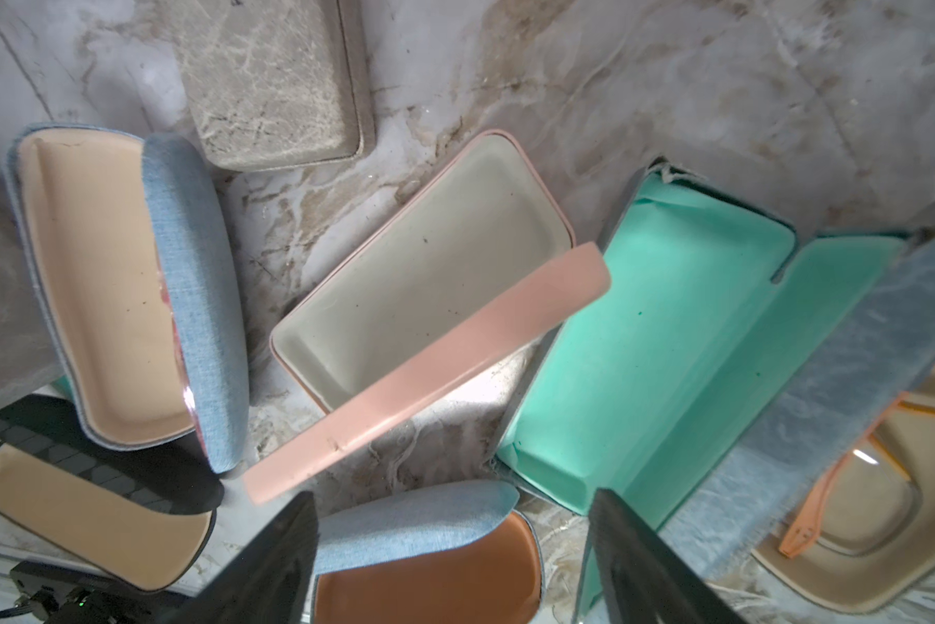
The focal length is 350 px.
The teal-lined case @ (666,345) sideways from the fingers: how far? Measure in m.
Right by 0.101 meters
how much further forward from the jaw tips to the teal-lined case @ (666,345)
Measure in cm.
About 8.5 centimeters
